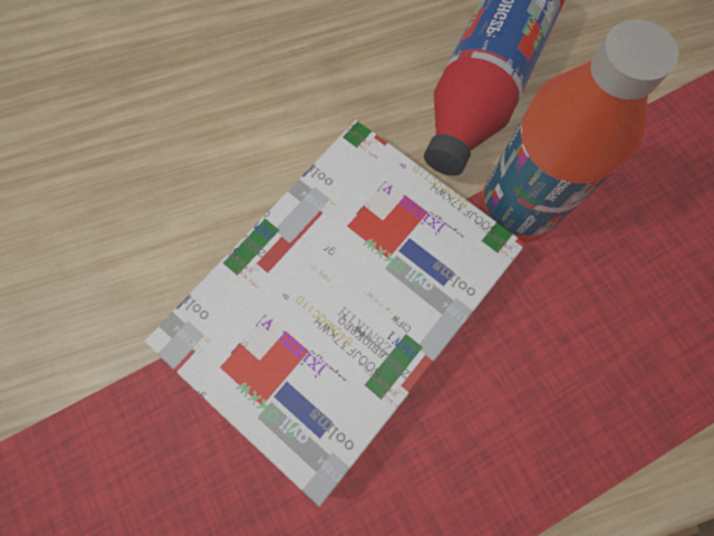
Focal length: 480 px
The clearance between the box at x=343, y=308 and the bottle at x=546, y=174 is 0.008 m.
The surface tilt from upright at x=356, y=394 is 90°.
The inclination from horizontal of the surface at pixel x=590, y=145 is 64°.
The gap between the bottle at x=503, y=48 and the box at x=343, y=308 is 0.011 m.
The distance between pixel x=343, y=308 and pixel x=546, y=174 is 0.141 m.
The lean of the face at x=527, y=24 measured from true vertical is 67°.
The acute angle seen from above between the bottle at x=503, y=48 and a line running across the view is 64°.
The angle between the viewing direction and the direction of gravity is 16°.
